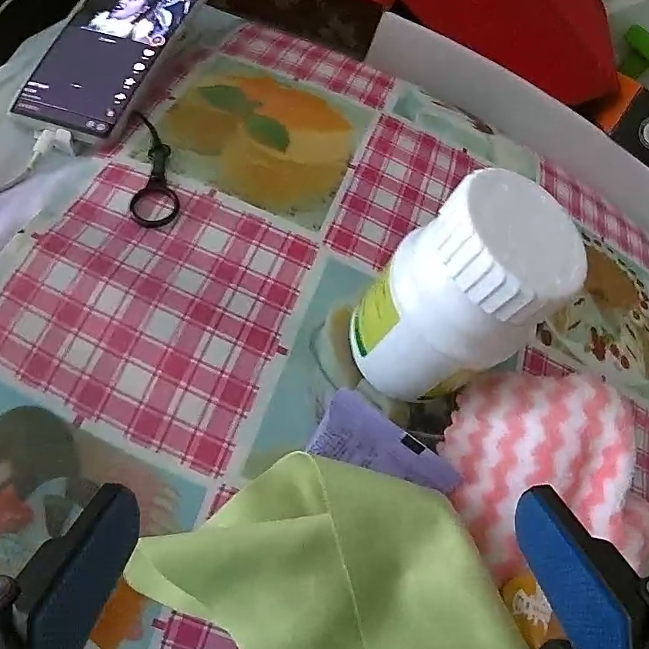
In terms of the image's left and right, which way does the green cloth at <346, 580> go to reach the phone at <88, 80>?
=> Left.
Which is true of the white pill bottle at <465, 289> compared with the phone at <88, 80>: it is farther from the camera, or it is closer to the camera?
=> Closer.
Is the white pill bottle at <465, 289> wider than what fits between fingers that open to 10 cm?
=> No.
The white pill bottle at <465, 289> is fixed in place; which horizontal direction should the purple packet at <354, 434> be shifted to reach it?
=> Right.
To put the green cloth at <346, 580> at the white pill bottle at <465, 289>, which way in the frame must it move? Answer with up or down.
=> Up.
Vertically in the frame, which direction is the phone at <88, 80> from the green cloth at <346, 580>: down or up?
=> Up.
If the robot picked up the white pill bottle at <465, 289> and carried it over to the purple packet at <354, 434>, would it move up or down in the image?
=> Down.
